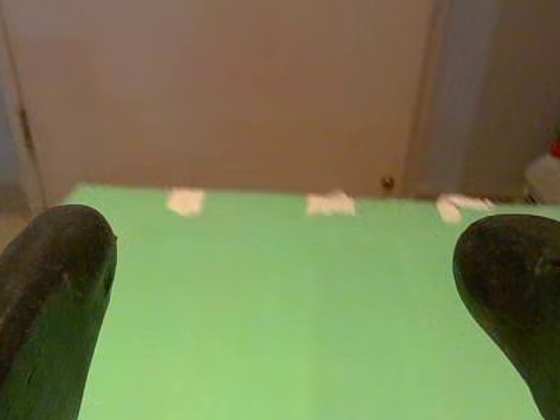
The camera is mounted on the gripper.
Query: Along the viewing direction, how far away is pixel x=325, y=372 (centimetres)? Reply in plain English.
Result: The z-distance from the camera to pixel x=325, y=372 is 36.0 centimetres.
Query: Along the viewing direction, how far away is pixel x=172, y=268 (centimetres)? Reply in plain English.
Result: The z-distance from the camera to pixel x=172, y=268 is 45.1 centimetres.
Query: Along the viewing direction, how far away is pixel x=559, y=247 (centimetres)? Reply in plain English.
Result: The z-distance from the camera to pixel x=559, y=247 is 8.1 centimetres.
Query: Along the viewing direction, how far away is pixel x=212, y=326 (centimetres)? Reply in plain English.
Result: The z-distance from the camera to pixel x=212, y=326 is 39.4 centimetres.
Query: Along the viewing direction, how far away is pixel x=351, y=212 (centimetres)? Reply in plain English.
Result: The z-distance from the camera to pixel x=351, y=212 is 53.5 centimetres.
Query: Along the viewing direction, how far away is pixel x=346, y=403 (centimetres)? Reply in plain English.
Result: The z-distance from the camera to pixel x=346, y=403 is 33.9 centimetres.
